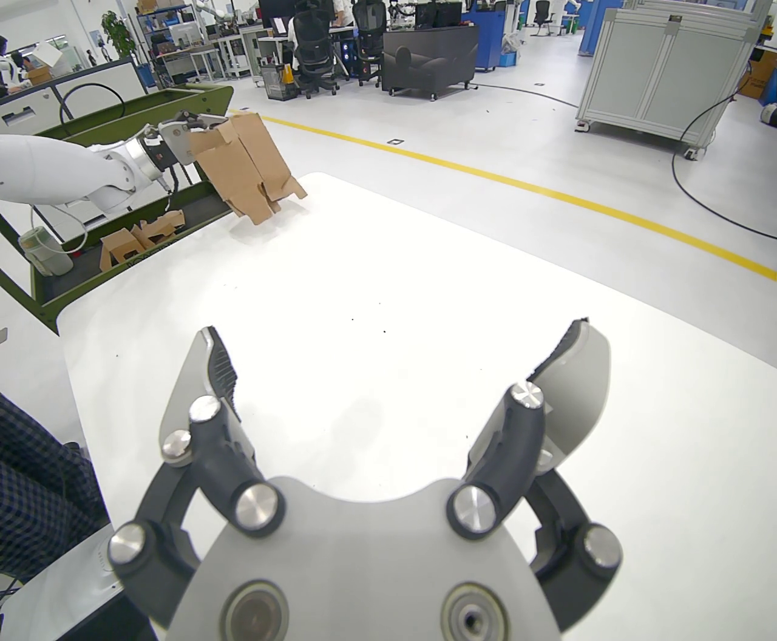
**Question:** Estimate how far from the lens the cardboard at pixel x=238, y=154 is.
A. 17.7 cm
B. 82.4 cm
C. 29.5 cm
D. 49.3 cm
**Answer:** D

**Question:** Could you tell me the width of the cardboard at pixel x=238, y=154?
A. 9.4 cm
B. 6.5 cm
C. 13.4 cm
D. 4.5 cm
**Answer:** C

